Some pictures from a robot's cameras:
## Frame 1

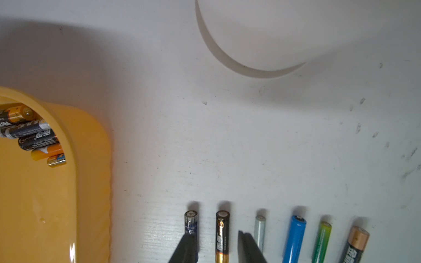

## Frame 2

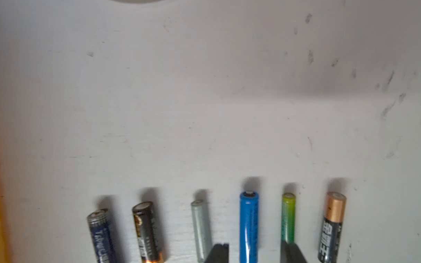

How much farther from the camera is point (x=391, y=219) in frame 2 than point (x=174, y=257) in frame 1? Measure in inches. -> 3.4 inches.
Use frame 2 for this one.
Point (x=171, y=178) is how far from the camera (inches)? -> Roughly 7.0 inches.
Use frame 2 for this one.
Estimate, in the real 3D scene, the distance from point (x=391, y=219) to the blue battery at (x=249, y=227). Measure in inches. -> Roughly 4.5 inches.
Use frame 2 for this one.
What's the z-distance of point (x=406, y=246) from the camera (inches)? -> Roughly 6.4 inches.
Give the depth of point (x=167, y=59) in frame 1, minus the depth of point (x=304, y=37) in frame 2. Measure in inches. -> 1.0 inches.
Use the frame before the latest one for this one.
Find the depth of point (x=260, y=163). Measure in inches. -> Roughly 7.2 inches.
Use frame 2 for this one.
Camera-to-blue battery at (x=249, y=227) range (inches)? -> Roughly 6.4 inches.
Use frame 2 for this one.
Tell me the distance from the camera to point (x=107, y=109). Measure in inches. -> Roughly 6.9 inches.
